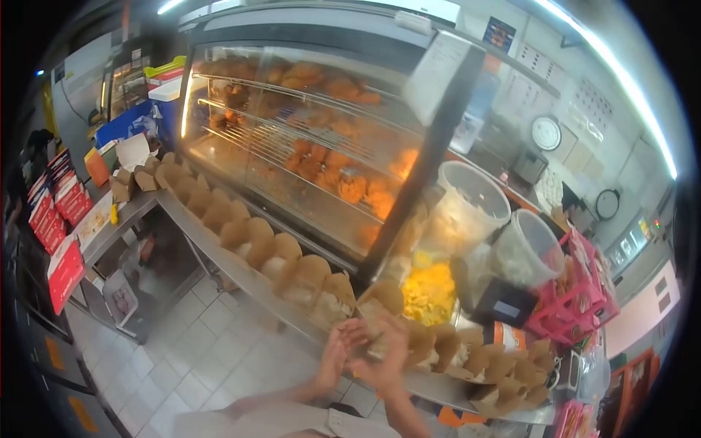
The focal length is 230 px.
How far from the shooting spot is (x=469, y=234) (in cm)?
65.0

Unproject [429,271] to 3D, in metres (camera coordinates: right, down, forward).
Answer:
(0.261, 0.141, 0.665)

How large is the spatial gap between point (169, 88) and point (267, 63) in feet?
2.08

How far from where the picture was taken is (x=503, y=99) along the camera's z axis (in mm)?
1274

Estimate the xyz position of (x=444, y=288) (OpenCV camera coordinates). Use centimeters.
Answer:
(29.9, 19.2, 62.5)

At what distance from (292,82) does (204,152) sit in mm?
442

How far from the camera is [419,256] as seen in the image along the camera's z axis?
0.70 meters

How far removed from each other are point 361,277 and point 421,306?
24.2 cm

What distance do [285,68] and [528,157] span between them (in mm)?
1920

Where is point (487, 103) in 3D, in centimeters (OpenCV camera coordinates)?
(112.5, -97.7, 133.1)

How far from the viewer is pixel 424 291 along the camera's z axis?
62.5cm

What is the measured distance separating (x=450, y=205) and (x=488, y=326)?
436 millimetres

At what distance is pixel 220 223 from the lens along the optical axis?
1.815 ft

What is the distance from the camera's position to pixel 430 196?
0.64 m

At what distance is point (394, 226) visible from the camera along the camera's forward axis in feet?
1.42

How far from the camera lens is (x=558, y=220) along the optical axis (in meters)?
1.25

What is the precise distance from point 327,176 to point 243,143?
364 mm

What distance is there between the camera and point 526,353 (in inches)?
16.97
